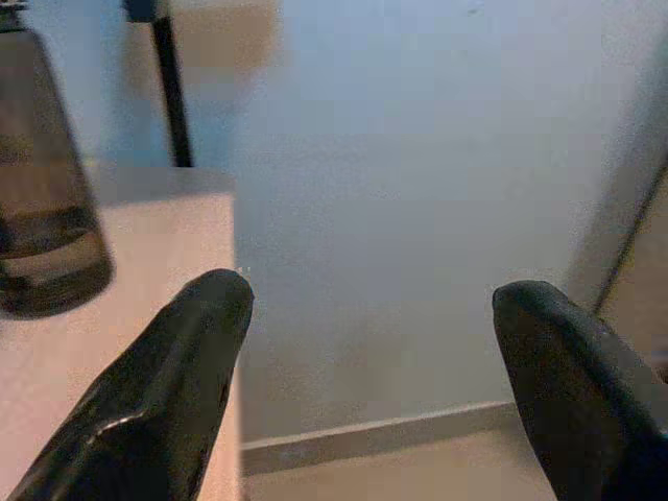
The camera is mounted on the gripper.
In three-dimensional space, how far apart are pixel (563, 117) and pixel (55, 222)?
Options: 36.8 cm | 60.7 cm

60.7 cm

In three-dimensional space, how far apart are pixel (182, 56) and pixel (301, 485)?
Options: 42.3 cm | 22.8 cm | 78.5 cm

78.5 cm

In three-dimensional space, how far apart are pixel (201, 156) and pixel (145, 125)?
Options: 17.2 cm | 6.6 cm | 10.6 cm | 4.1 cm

6.6 cm

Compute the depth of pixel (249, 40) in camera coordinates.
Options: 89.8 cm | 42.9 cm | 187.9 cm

42.9 cm

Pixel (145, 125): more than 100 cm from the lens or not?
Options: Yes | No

No

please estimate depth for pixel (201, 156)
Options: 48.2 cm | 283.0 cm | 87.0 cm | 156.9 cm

48.2 cm

